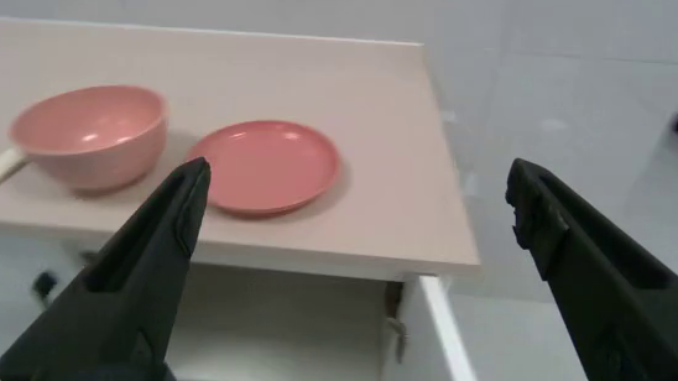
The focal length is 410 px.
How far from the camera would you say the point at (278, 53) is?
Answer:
671 mm
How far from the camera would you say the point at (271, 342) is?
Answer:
652 mm
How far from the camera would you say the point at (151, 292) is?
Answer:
79 mm
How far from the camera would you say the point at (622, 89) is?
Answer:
868 mm
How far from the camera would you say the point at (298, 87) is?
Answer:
580 mm
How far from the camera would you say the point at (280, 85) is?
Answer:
582 mm
